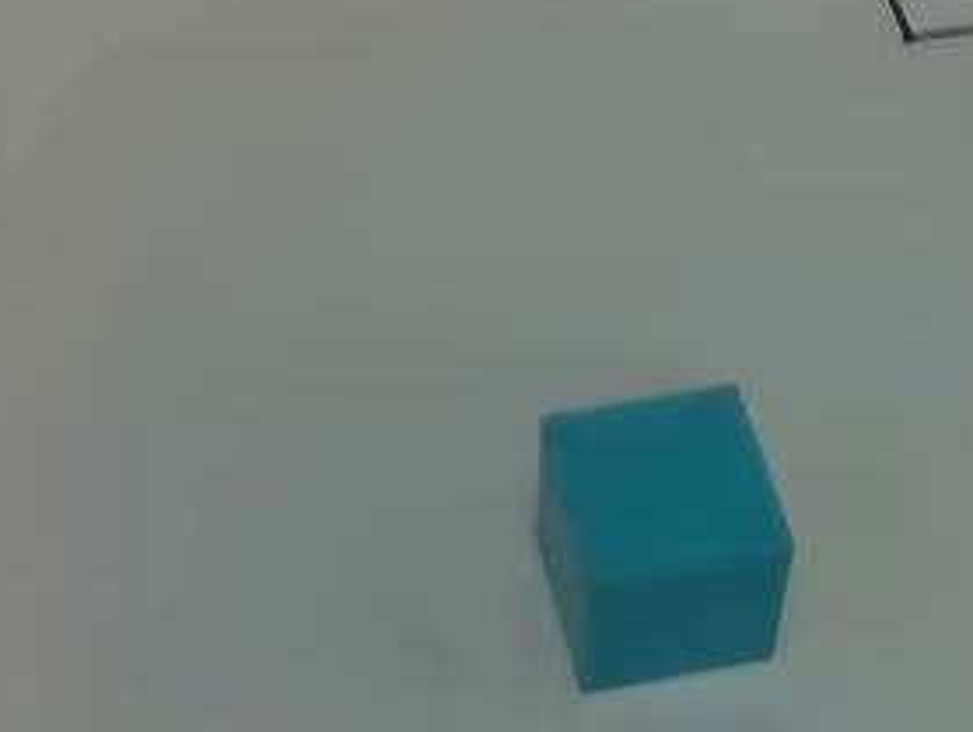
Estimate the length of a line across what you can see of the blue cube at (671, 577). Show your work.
True size ~ 5.5 cm
Edge pixels: (640, 401), (689, 673)
Size in pixels = sqrt((689 - 640)**2 + (673 - 401)**2) = 276 px
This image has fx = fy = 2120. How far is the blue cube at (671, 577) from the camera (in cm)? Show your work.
Distance = focal length * true size / size in pixels = 2120 * 5.5 / 276 = 42.2 cm
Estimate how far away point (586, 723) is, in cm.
42.3
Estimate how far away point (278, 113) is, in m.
0.514
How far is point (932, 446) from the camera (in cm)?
47.1
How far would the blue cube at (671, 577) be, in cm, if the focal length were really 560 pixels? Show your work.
Distance = focal length * true size / size in pixels = 560 * 5.5 / 276 = 11.2 cm
